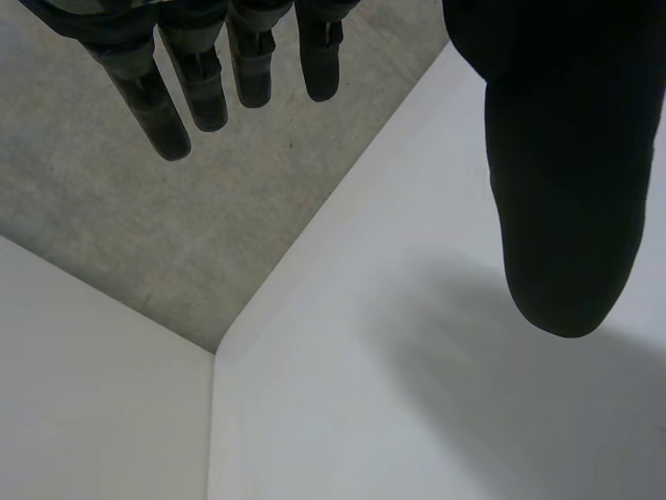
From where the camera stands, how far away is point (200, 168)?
0.619 meters

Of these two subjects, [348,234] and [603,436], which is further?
[348,234]

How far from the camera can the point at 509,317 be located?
0.773ft

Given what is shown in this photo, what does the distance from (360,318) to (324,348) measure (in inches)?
1.96

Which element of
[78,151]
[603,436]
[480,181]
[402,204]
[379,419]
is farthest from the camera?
[78,151]

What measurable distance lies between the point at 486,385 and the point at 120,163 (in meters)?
0.578

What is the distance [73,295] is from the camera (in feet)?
1.861

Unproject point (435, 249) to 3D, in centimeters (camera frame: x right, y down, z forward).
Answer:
(8.4, -0.3, 33.7)

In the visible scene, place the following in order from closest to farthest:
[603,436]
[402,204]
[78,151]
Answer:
[603,436] → [402,204] → [78,151]

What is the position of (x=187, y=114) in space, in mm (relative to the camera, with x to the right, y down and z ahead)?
(-213, -203, 593)

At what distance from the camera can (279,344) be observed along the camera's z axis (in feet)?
1.563

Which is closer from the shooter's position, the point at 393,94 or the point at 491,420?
the point at 491,420

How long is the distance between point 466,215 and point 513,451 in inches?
7.46

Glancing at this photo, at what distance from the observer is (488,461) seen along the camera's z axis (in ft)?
0.632

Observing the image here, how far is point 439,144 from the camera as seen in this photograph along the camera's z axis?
0.454m

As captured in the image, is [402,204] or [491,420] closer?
[491,420]

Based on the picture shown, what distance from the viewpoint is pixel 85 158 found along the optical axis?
0.578m

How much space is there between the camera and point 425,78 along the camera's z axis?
2.106 ft

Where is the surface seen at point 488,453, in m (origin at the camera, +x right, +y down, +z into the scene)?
(0.074, 0.096, 0.195)

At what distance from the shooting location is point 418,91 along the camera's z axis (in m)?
0.631

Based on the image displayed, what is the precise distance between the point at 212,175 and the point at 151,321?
25.1 centimetres

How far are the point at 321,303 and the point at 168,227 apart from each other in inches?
12.55

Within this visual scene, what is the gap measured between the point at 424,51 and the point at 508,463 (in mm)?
632
